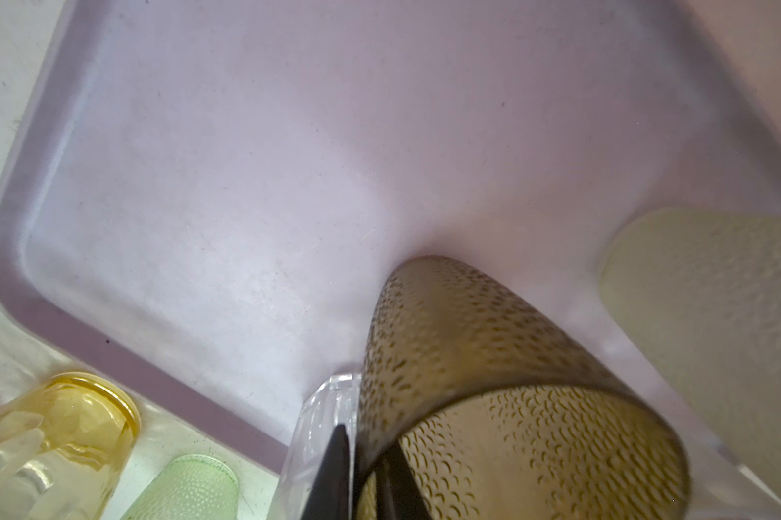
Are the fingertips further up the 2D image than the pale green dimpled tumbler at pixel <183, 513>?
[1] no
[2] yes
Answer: 2
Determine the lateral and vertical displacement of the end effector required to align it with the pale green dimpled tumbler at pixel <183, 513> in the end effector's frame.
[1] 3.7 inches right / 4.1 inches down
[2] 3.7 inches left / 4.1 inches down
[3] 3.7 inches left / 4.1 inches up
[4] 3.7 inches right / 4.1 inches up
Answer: 2
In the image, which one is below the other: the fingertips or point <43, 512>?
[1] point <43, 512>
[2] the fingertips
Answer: 1
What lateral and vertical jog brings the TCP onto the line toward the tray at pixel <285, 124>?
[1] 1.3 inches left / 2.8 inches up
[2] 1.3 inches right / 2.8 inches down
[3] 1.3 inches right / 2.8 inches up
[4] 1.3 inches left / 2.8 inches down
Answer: 1
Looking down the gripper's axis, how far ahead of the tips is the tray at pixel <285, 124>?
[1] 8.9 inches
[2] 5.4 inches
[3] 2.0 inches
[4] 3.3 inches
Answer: 4
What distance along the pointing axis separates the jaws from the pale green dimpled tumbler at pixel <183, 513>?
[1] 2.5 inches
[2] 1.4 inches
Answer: 2
